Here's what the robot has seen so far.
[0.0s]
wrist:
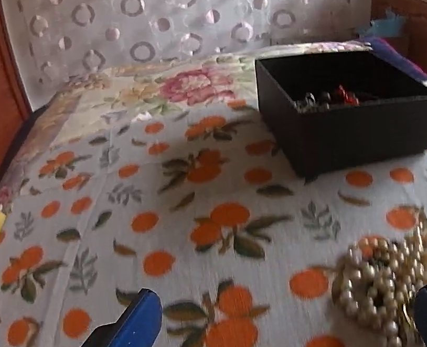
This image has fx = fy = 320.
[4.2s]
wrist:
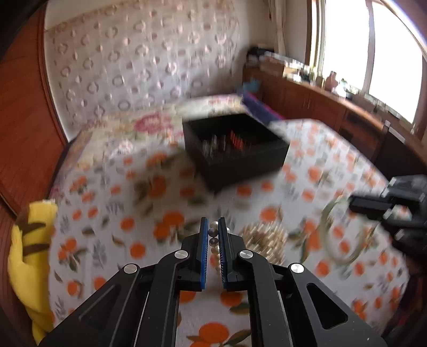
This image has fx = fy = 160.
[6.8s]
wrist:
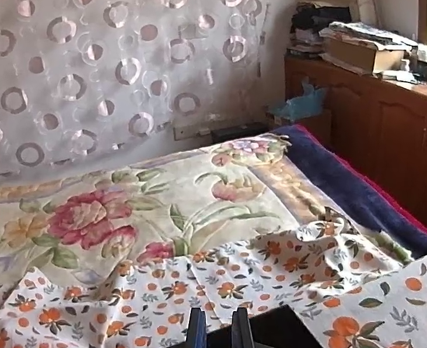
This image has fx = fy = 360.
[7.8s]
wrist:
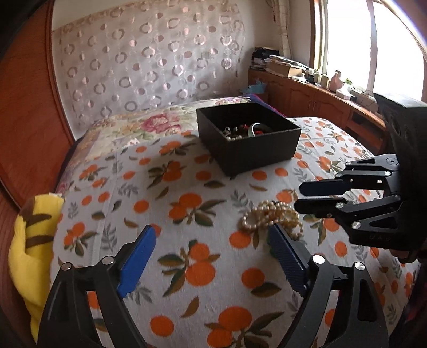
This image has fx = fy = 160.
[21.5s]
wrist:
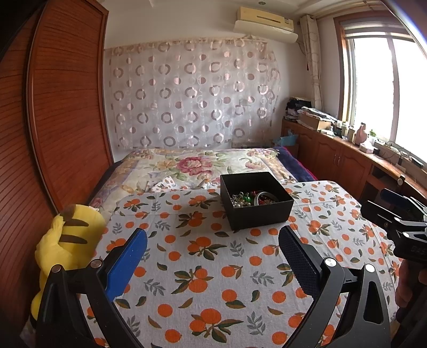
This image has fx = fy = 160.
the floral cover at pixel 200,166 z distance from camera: 1189 mm
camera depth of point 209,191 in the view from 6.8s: 1103 mm
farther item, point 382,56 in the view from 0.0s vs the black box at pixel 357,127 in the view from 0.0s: point 382,56 in the view from 0.0s
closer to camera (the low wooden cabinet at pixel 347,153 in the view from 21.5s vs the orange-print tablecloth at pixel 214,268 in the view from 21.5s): the orange-print tablecloth
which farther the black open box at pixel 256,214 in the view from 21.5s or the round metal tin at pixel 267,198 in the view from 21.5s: the round metal tin
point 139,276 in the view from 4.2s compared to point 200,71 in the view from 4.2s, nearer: point 139,276 in the view from 4.2s
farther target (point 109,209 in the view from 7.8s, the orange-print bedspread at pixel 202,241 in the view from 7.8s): point 109,209 in the view from 7.8s
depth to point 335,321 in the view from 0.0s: 145 mm
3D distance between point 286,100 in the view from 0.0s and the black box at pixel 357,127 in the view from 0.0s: 56 mm
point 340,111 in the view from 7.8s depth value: 947 mm
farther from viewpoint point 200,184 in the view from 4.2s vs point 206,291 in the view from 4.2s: point 200,184 in the view from 4.2s
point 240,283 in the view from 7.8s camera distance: 126 mm
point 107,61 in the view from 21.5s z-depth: 1378 mm
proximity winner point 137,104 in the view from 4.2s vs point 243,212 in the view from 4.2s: point 243,212 in the view from 4.2s
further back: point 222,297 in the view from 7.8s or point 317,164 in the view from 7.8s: point 317,164 in the view from 7.8s
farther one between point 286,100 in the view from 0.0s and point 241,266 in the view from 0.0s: point 286,100 in the view from 0.0s
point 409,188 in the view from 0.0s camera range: 209 mm
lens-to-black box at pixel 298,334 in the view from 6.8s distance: 262 mm
